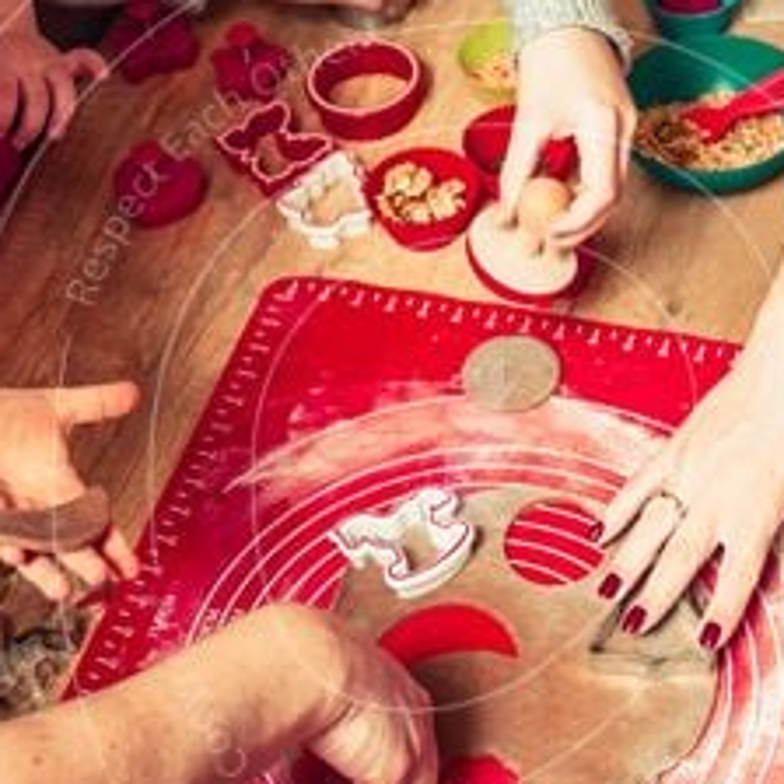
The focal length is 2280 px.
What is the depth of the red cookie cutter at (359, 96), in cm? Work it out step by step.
Edge pixels: (304, 85), (429, 85)
Physical span across the line of sight ≈ 6.0 cm
Apparent span = 429 - 304 = 125 px
Depth = focal length * physical span / apparent span = 2280 * 6.0 / 125 = 109.4 cm
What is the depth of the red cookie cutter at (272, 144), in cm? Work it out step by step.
Edge pixels: (241, 114), (304, 177)
Physical span across the line of sight ≈ 4.2 cm
Apparent span = sqrt((304 - 241)^2 + (177 - 114)^2) = 89 px
Depth = focal length * physical span / apparent span = 2280 * 4.2 / 89 = 107.6 cm
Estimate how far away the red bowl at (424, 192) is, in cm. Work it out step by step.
Edge pixels: (364, 191), (484, 191)
Physical span across the line of sight ≈ 5.5 cm
Apparent span = 484 - 364 = 120 px
Depth = focal length * physical span / apparent span = 2280 * 5.5 / 120 = 104.5 cm
